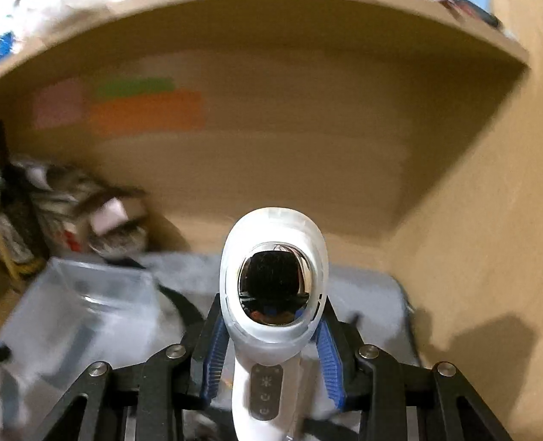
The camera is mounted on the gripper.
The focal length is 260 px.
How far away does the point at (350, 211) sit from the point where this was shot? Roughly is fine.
42 centimetres
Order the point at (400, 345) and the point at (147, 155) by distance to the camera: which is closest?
The point at (400, 345)
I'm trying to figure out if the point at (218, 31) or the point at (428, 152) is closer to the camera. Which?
The point at (218, 31)
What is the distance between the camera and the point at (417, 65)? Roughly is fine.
29 centimetres
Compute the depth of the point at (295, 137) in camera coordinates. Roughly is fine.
37 centimetres
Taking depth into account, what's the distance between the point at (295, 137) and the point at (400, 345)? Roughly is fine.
32 centimetres
